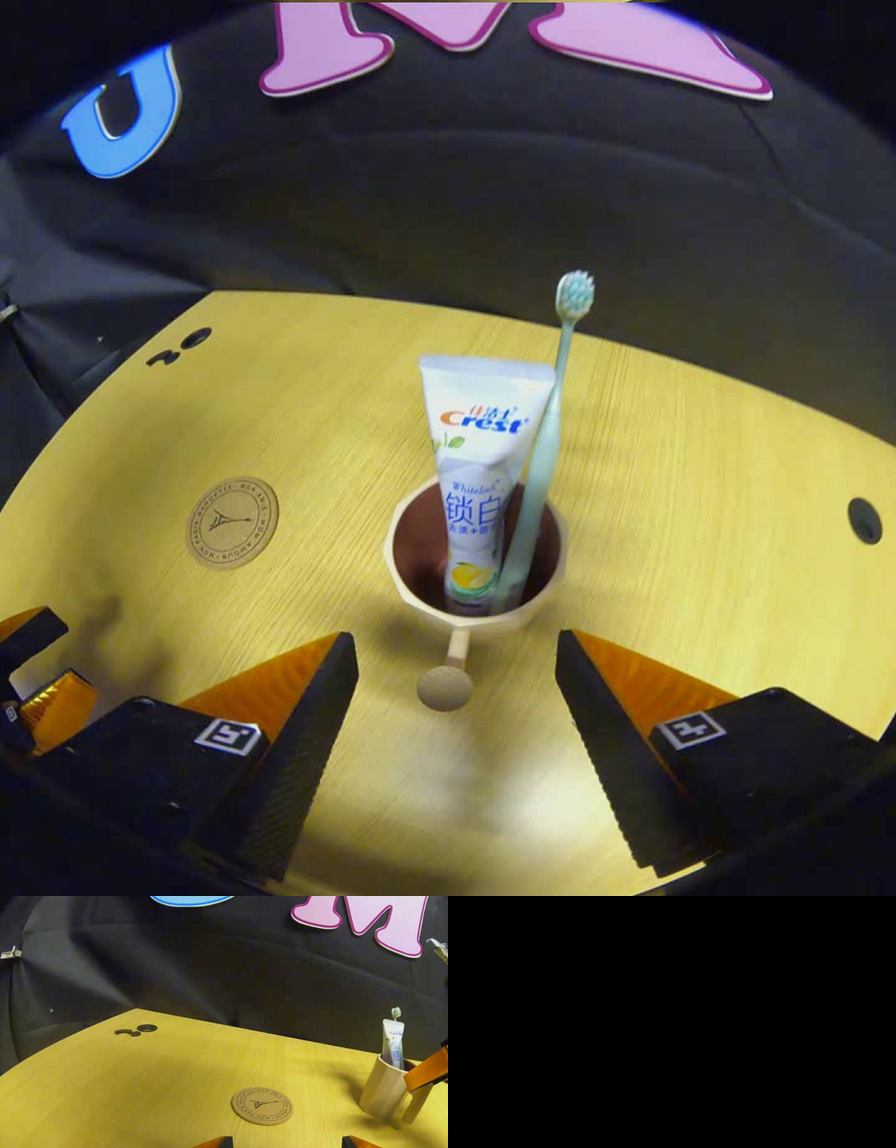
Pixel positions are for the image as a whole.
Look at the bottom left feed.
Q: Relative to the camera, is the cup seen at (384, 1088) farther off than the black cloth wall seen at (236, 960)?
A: Nope.
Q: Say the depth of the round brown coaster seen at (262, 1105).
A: 29.3 centimeters.
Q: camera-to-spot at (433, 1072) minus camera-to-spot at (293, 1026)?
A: -41.0 centimeters.
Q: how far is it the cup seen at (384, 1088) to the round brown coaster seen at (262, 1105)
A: 19.0 centimeters.
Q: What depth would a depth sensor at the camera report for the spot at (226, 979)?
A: 56.1 centimeters.
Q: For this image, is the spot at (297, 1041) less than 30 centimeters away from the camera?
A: Nope.
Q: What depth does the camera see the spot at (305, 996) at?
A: 53.2 centimeters.
